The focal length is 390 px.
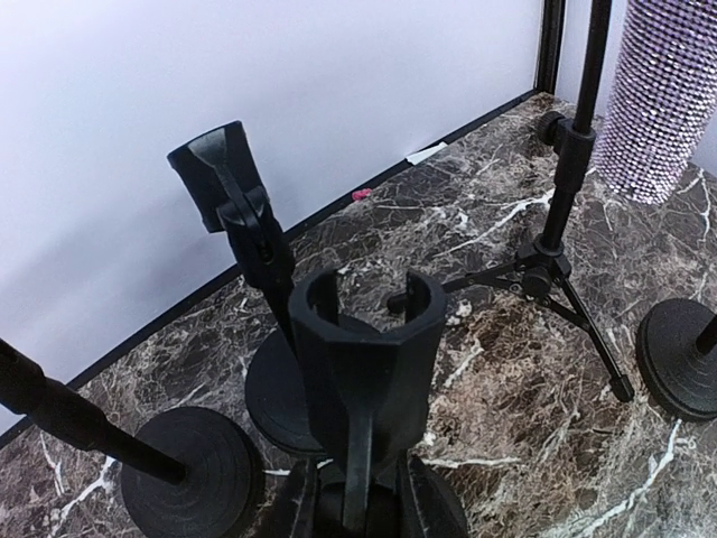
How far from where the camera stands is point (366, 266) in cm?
34.1

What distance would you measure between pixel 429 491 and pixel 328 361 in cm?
3.5

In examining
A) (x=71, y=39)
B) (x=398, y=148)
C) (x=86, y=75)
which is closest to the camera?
(x=71, y=39)

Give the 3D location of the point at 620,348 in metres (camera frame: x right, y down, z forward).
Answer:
(0.216, 0.062, 0.250)

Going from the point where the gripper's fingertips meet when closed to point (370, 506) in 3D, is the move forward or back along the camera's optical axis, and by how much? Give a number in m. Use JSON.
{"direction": "back", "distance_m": 0.021}

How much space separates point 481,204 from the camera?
1.235ft

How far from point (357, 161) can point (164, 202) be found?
21.4 cm

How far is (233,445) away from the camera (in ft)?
0.763

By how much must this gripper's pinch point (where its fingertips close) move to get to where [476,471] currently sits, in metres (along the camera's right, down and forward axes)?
(0.079, 0.075, 0.122)

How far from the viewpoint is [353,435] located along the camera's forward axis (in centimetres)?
7.9

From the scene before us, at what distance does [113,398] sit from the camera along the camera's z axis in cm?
28.0

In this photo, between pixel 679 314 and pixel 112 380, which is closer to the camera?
pixel 679 314

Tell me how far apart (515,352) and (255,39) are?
31.9 centimetres

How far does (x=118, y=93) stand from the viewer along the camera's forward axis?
0.223 m

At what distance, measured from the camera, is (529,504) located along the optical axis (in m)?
0.193

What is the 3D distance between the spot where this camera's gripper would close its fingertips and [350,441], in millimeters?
22

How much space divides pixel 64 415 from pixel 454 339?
0.838ft

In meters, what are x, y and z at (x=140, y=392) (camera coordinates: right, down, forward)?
(-0.176, 0.103, 0.282)

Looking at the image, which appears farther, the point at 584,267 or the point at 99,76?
the point at 584,267

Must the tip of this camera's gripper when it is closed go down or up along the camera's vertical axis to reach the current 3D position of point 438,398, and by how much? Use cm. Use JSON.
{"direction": "down", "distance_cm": 3.5}

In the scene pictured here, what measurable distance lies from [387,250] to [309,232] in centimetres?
8.2

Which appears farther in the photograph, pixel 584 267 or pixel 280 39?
pixel 584 267

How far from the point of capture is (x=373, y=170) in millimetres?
437

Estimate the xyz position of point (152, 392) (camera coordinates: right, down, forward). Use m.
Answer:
(-0.164, 0.102, 0.281)

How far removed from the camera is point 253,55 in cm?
27.5

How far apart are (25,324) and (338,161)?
350 mm

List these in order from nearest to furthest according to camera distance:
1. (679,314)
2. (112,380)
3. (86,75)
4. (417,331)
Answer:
(417,331), (86,75), (679,314), (112,380)
